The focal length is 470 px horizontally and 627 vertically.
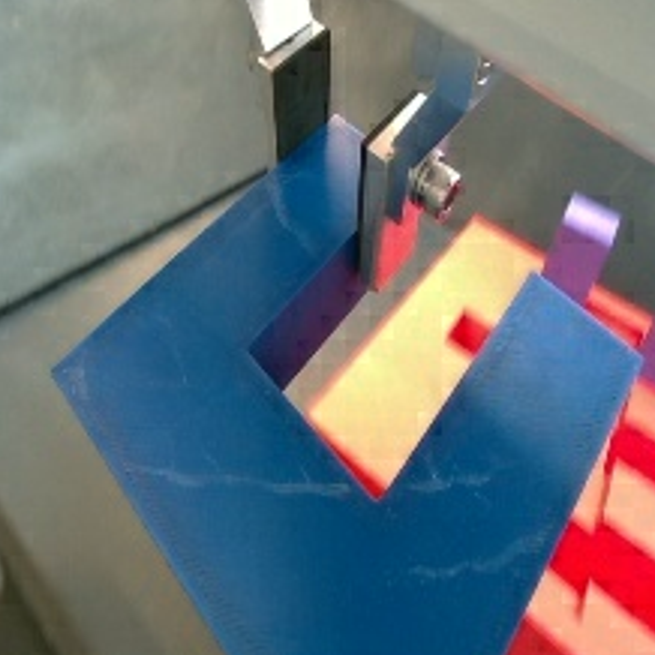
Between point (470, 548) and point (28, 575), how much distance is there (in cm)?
16.6

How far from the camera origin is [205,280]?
12.6cm

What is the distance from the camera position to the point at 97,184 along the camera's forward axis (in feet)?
1.210

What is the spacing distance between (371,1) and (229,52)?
153 mm

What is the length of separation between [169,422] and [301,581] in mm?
41

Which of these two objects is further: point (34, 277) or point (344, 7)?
point (344, 7)

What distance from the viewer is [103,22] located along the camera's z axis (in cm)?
39.6

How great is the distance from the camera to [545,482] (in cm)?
10.4

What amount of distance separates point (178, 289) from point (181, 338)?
0.012 metres

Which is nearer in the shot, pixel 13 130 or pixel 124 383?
pixel 124 383

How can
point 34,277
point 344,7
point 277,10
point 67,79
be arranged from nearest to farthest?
point 277,10, point 34,277, point 67,79, point 344,7

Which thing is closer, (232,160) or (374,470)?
(374,470)

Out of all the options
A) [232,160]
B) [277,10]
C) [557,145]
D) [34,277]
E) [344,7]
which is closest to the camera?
[277,10]

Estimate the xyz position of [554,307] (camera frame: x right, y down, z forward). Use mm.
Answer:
(60, -4, 125)

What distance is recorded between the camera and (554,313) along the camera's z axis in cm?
12.4

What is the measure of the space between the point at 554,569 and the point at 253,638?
0.178m

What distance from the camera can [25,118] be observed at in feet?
1.118

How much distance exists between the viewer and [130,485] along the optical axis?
4.03 inches

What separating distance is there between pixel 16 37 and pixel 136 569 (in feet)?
1.038

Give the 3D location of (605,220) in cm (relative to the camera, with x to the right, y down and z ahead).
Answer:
(17.5, -5.1, 29.8)

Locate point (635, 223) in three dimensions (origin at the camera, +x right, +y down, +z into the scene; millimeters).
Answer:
(260, -66, 400)

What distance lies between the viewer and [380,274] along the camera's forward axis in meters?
0.138

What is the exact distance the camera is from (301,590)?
0.093m
